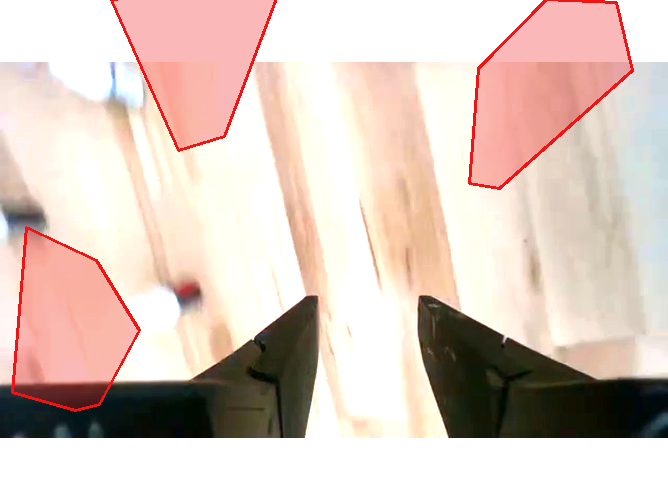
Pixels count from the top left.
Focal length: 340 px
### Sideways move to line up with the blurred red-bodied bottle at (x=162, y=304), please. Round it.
0.11 m to the left

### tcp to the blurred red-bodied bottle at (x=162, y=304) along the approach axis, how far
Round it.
0.07 m

